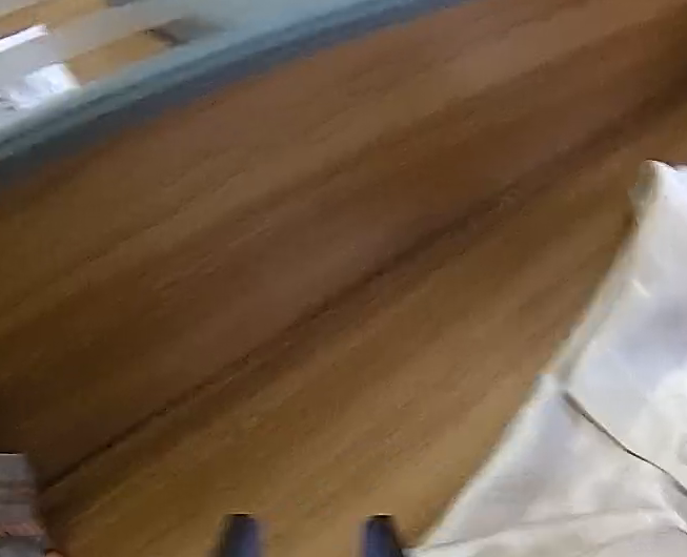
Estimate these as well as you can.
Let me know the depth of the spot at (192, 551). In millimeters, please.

275 millimeters

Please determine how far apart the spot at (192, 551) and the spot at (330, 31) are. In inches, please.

7.9 inches

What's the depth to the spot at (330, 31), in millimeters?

290 millimeters

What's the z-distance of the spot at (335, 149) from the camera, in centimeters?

32.2 centimeters

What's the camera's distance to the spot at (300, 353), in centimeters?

35.0 centimeters

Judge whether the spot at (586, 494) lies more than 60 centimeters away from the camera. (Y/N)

N

